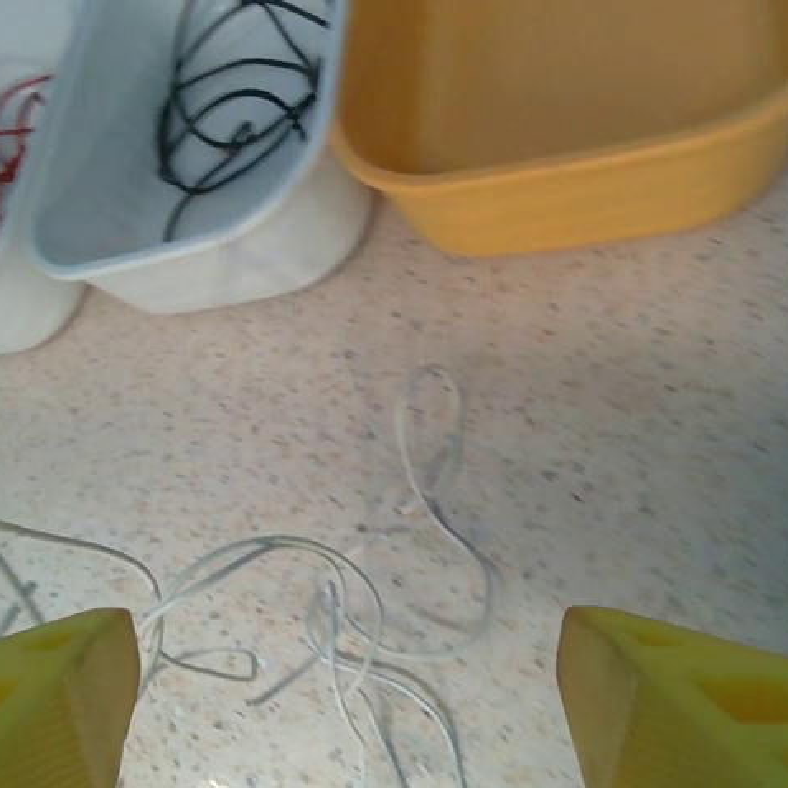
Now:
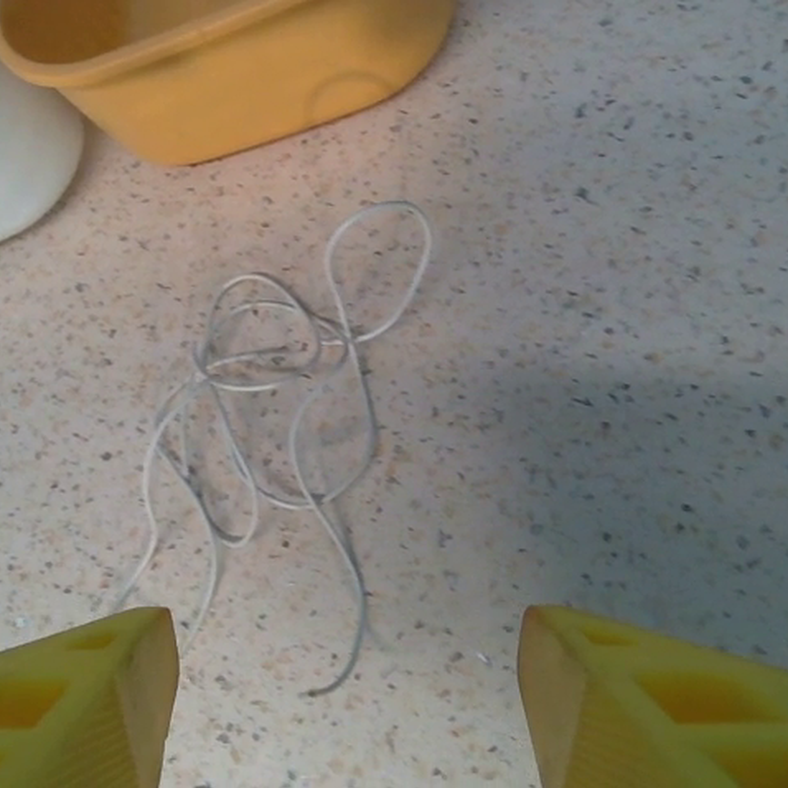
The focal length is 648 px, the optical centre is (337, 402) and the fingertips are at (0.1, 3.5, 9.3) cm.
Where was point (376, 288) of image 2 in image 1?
[664, 425]
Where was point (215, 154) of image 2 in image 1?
[503, 252]
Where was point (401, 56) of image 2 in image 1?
[731, 193]
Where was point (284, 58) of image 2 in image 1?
[618, 192]
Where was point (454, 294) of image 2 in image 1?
[751, 450]
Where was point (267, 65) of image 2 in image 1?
[599, 195]
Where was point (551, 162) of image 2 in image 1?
out of view
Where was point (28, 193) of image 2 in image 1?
[314, 262]
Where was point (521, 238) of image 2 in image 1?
out of view
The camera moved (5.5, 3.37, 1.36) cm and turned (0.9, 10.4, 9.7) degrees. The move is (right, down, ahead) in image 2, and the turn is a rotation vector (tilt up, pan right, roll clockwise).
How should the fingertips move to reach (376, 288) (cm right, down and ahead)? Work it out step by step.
Same point in image 1: (664, 425)
Lens distortion: small
Without the rotation = (664, 425) rotated by (-0.9, -10.4, -9.7) degrees = (528, 391)
Disparity in x = 528 - 376 = 152 px
Pixels from centre = 528 - 337 = 191 px
Depth = (focal length × move right - pixels from centre × move ahead) / disparity = (648 × 5.5 - 191 × 1.36) / 152 = (3564 - 259.76) / 152 = 3304.24 / 152 = 21.7 cm
Right of the camera = (x - centre x) × depth / focal length = (376 - 337) × 21.7 / 648 = 1.3 cm
Down from the camera = (y - centre y) × depth / focal length = (288 - 402) × 21.7 / 648 = -3.8 cm
Offset = (right, down, depth) - fingertips = (1.3, -3.8, 21.7) - (0.1, 3.5, 9.3) = (1.2, -7.3, 12.4) cm
Between the fingers? no
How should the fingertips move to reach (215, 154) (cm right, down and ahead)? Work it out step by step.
Same point in image 1: (503, 252)
Lens distortion: small
Without the rotation = (503, 252) rotated by (-0.9, -10.4, -9.7) degrees = (356, 251)
Disparity in x = 356 - 215 = 141 px
Pixels from centre = 356 - 337 = 19 px
Depth = (focal length × move right - pixels from centre × move ahead) / disparity = (648 × 5.5 - 19 × 1.36) / 141 = (3564 - 25.84) / 141 = 3538.16 / 141 = 25.1 cm
Right of the camera = (x - centre x) × depth / focal length = (215 - 337) × 25.1 / 648 = -4.7 cm
Down from the camera = (y - centre y) × depth / focal length = (154 - 402) × 25.1 / 648 = -9.6 cm
Offset = (right, down, depth) - fingertips = (-4.7, -9.6, 25.1) - (0.1, 3.5, 9.3) = (-4.8, -13.1, 15.8) cm
Between the fingers? no
